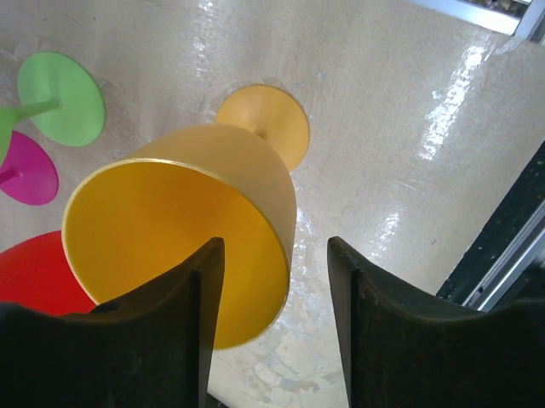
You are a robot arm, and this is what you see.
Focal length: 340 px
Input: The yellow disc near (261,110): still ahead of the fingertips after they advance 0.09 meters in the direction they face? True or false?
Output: True.
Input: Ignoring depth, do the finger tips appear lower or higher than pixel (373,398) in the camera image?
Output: Higher.
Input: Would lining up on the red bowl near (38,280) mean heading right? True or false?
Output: False.
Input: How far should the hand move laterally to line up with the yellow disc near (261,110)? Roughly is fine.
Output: Left: 0.01 meters.
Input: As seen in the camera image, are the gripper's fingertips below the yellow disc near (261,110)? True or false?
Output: True.
